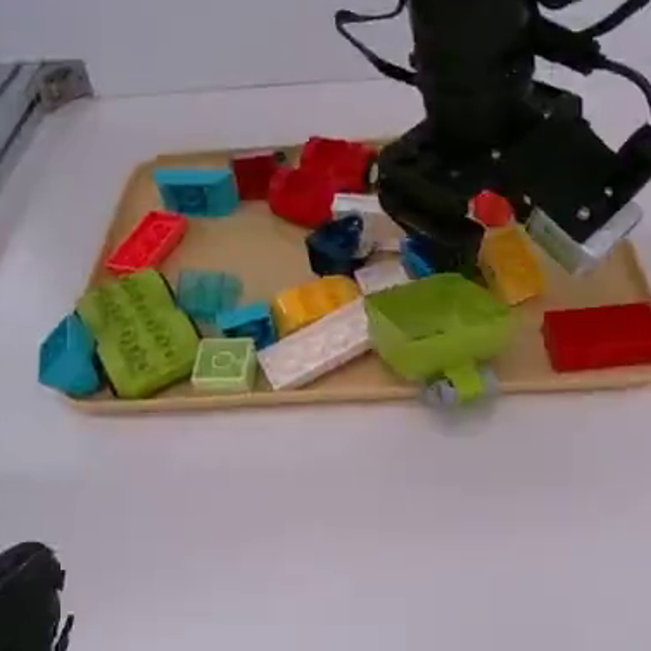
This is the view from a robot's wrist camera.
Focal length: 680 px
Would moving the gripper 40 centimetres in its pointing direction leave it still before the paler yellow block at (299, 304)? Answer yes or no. No.
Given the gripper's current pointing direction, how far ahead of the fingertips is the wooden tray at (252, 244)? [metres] 0.411 metres.
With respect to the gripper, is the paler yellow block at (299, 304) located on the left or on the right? Left.
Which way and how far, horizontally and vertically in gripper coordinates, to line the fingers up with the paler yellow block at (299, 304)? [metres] Left: 0.054 metres, down: 0.102 metres.
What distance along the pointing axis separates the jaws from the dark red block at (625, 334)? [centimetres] 28.8 centimetres.
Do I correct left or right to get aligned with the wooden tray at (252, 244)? Left.
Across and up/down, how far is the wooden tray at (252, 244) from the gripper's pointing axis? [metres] Left: 0.097 metres, down: 0.091 metres.
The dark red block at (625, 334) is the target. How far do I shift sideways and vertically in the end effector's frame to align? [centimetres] Right: 14.3 centimetres, down: 10.4 centimetres.
